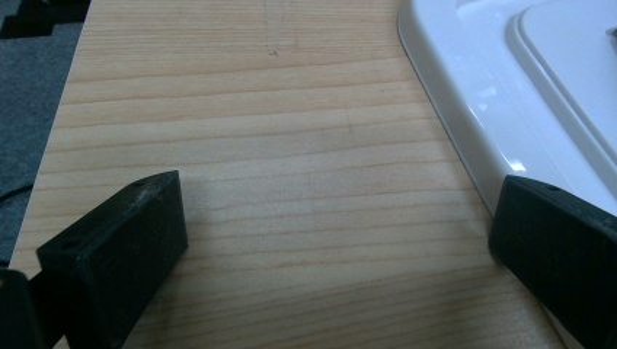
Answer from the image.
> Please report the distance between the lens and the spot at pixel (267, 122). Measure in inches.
About 4 in
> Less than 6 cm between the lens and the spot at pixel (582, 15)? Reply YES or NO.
NO
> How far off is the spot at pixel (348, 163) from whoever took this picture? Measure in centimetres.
About 11 cm
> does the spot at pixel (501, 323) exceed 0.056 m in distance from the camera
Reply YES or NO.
YES
